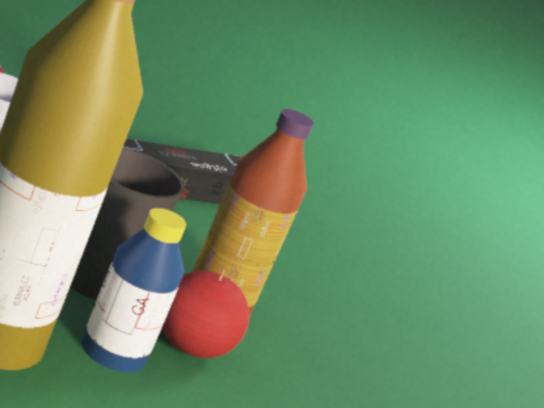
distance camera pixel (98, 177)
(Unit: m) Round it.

1.06

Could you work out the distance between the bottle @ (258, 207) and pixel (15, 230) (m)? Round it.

0.28

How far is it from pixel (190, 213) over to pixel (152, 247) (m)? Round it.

0.35

